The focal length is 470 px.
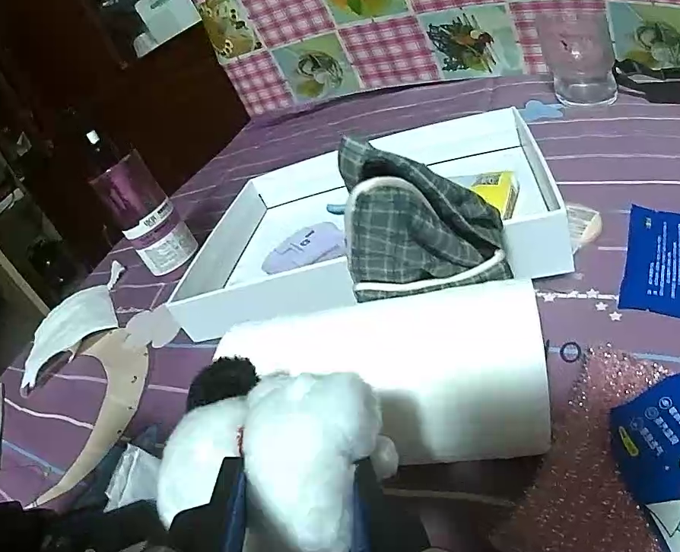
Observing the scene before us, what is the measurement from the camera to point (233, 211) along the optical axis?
427 mm

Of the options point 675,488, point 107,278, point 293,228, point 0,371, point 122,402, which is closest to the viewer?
point 675,488

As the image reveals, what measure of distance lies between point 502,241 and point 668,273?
112 millimetres

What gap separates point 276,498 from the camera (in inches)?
3.94

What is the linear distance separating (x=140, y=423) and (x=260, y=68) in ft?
2.045

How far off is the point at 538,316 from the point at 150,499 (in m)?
0.178

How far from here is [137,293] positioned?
18.02 inches

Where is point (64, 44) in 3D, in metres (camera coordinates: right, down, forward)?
(-0.605, -0.569, 0.850)

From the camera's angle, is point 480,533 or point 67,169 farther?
point 67,169

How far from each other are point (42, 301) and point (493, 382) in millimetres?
2307

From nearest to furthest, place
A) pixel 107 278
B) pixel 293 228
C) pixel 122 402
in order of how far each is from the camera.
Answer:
pixel 122 402, pixel 293 228, pixel 107 278

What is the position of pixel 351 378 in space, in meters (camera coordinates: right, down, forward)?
(0.003, 0.027, 0.122)

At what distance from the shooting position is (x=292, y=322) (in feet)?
0.686

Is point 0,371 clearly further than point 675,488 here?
Yes

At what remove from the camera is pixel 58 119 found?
41.16 inches

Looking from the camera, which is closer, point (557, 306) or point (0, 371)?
point (557, 306)

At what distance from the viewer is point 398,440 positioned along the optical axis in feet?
0.548

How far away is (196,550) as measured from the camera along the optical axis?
0.072 m

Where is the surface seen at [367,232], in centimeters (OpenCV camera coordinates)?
(1.0, -1.6, 16.7)

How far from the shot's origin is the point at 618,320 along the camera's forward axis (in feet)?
0.695

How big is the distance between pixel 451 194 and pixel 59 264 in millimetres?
2696

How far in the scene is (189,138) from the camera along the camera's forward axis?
925 millimetres

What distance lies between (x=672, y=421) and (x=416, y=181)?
13.3cm
